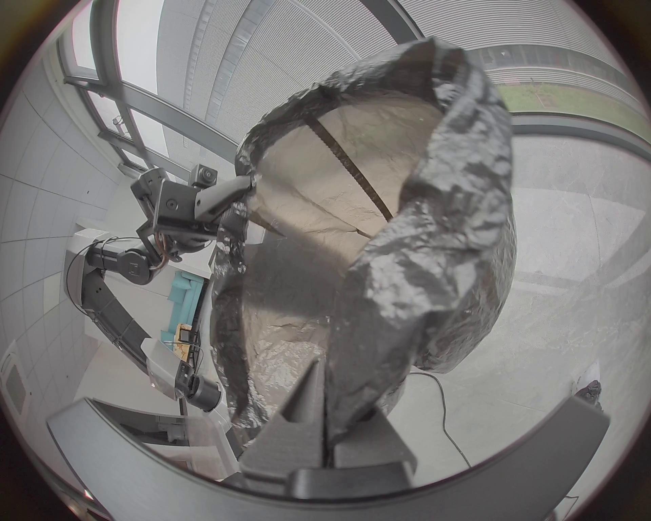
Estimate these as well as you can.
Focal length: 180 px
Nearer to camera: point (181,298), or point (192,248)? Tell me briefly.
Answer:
Point (192,248) is nearer.
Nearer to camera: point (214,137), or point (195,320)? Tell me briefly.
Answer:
Point (214,137) is nearer.
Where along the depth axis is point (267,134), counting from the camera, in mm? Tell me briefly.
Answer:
The camera is 129mm from point (267,134).
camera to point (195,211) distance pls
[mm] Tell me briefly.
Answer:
Estimated at 142mm.
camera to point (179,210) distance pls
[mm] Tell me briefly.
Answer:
The depth is 135mm.
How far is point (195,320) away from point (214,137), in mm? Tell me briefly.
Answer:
About 3360mm.
